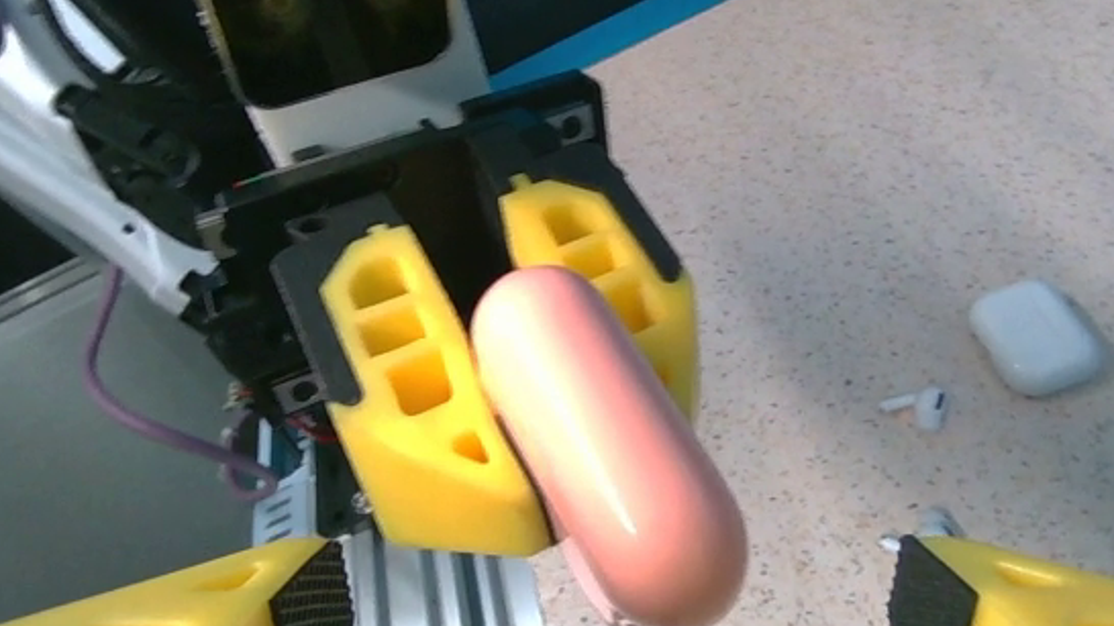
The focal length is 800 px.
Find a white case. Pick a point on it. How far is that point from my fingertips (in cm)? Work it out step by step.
Where the fingertips would meet: at (618, 577), depth ~ 9.3 cm
White case: at (1037, 341), depth ~ 37.7 cm
Forward = object depth - fingertip depth = 37.7 - 9.3 = 28.4 cm
Right of the fingertips ~ 20.3 cm
Down from the fingertips ~ -0.6 cm
Distance = sqrt(forward**2 + right**2 + down**2) = sqrt(28.4**2 + 20.3**2 + (-0.6)**2) = 34.9 cm
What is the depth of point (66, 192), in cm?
36.9
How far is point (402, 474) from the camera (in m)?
0.13
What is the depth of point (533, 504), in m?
0.12
